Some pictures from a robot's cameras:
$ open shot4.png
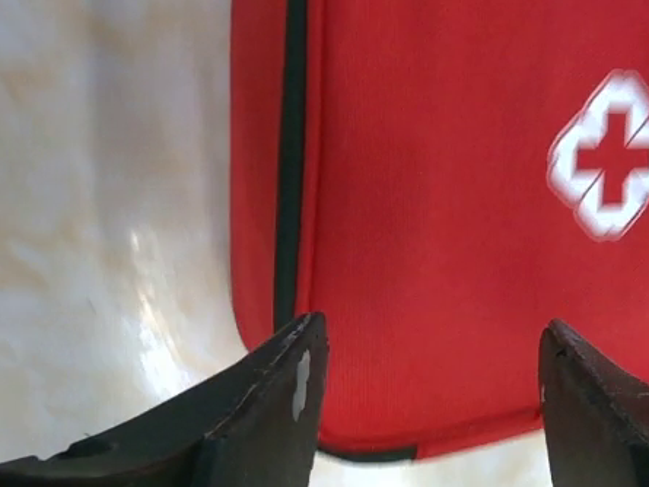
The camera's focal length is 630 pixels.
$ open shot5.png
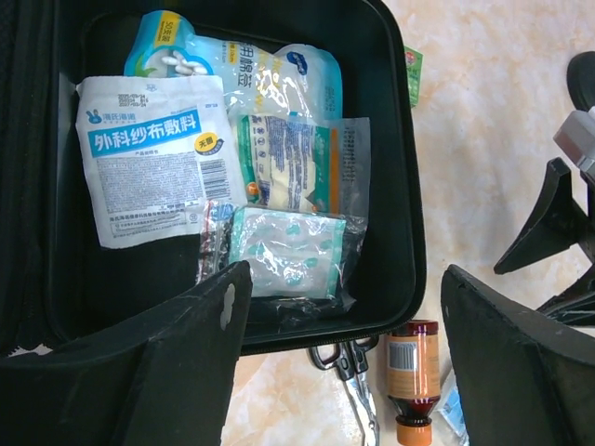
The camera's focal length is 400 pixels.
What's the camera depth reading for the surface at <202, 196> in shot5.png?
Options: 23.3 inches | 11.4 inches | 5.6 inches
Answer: 11.4 inches
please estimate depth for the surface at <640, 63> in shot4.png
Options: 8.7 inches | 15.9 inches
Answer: 8.7 inches
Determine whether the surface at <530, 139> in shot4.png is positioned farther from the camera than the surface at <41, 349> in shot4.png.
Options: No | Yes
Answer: No
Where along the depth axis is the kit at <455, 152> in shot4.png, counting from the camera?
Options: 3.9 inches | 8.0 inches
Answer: 8.0 inches
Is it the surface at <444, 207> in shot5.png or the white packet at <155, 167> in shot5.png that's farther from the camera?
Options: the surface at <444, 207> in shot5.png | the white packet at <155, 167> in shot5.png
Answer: the surface at <444, 207> in shot5.png
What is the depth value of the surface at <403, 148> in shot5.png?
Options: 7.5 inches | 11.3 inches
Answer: 11.3 inches
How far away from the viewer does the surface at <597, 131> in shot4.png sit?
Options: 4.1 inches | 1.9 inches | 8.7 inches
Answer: 8.7 inches
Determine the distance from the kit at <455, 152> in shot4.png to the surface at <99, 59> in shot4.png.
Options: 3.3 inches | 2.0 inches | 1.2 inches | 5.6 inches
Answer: 5.6 inches
